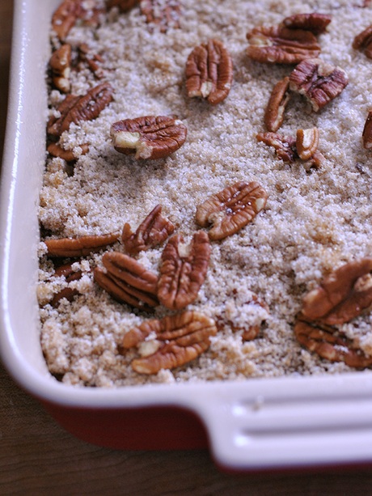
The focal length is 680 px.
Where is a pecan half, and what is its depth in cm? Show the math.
Pixel: (170, 341)
Edges: (124, 348), (215, 325)
Span in pixels = √((215 - 124)² + (348 - 325)²) = 94 px
Physical span ≈ 3.0 cm
Distance = focal length × physical span / span in pixels = 680 × 3.0 / 94 = 21.7 cm
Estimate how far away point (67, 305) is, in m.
0.23
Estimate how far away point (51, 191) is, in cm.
25.2
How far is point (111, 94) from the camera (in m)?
0.28
